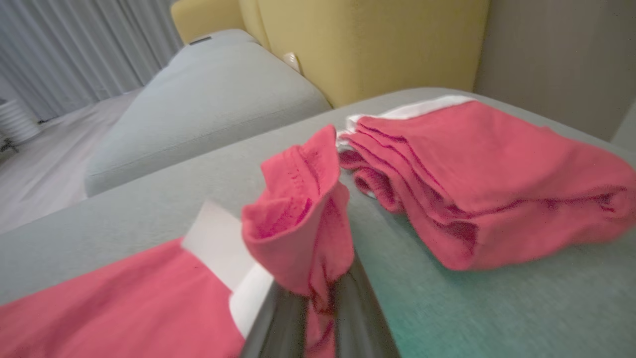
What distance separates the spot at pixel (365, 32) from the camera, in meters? 0.42
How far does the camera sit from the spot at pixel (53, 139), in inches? 82
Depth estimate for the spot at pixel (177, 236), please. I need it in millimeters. 196
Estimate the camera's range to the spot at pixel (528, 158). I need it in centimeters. 15
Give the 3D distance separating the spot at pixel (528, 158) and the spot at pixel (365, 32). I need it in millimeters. 377
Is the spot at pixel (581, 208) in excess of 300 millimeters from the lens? no
